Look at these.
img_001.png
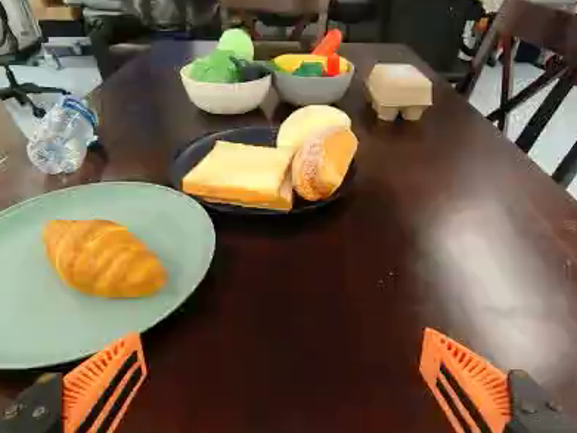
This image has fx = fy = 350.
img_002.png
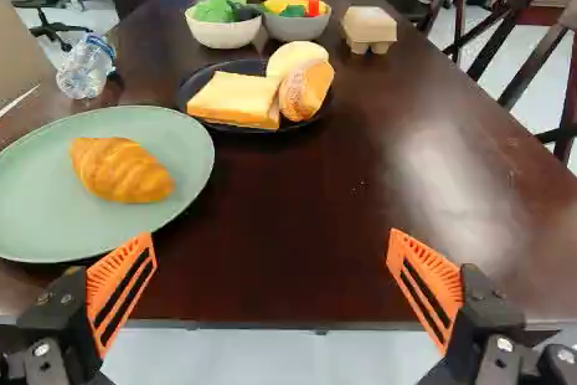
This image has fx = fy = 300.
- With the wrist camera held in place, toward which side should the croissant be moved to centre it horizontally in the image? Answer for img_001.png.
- Right
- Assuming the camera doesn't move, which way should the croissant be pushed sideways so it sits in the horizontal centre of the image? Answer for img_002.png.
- Right
